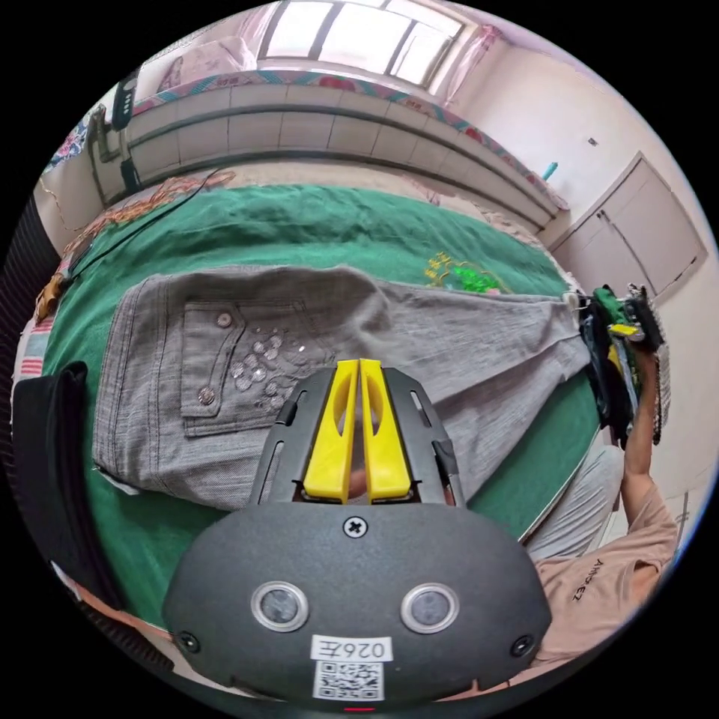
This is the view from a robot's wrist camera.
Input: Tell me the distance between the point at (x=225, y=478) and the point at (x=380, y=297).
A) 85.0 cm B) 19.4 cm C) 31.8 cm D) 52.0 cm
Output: C) 31.8 cm
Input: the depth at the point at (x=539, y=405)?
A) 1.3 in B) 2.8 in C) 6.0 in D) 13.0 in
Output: D) 13.0 in
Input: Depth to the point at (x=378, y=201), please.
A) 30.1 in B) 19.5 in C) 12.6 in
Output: B) 19.5 in
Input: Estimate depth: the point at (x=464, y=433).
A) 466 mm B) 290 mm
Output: B) 290 mm
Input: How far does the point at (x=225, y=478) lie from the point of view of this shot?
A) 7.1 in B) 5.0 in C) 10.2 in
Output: A) 7.1 in
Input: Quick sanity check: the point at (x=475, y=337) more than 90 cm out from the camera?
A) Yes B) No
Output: B) No
